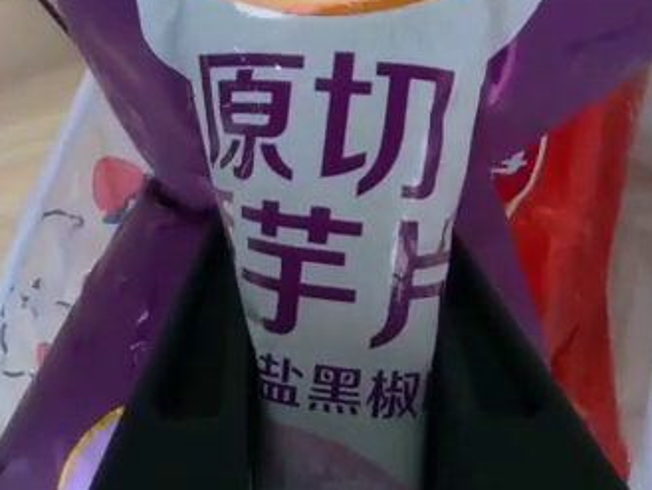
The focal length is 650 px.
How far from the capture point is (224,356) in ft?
0.283

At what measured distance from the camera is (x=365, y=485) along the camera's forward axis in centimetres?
8.8

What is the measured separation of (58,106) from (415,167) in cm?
37.7

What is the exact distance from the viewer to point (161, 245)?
0.126 meters

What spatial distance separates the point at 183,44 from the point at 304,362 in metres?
0.042

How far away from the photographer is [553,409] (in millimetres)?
79

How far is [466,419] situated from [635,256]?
0.182 m

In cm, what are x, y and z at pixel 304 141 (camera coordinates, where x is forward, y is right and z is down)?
(7.4, -0.3, -1.2)

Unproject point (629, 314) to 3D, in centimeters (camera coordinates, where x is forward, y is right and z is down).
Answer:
(23.1, 10.4, 2.4)

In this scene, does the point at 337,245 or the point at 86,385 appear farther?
the point at 86,385

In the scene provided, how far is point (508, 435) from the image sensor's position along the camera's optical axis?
0.076 m

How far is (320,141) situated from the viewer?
2.91 inches

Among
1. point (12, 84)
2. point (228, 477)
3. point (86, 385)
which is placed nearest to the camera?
point (228, 477)

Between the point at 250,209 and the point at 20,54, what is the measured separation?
0.428 meters

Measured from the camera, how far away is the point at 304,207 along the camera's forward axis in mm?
76

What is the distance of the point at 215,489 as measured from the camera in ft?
0.225

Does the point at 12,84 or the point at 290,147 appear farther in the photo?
the point at 12,84

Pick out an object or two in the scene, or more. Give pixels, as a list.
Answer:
- pack (343,110)
